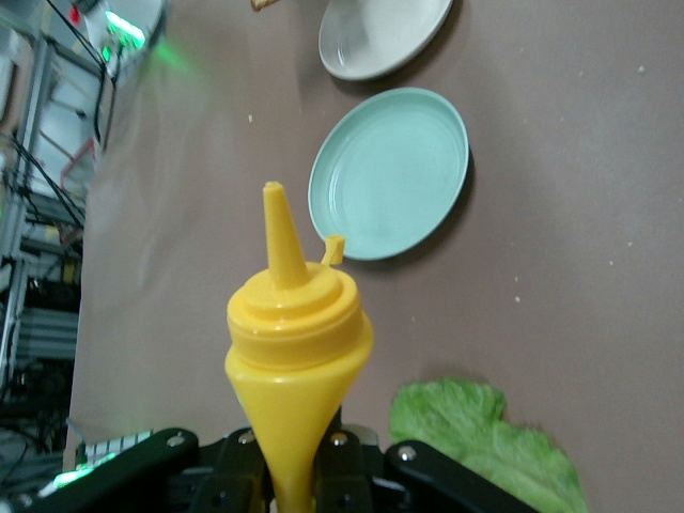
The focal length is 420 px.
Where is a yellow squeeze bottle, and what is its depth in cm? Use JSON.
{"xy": [300, 328], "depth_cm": 10.9}
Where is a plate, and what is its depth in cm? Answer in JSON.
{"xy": [388, 173], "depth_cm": 47.1}
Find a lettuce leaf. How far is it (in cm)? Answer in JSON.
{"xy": [452, 416], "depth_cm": 35.1}
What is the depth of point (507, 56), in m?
0.429
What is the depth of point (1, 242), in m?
1.365
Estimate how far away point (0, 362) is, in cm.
125.1
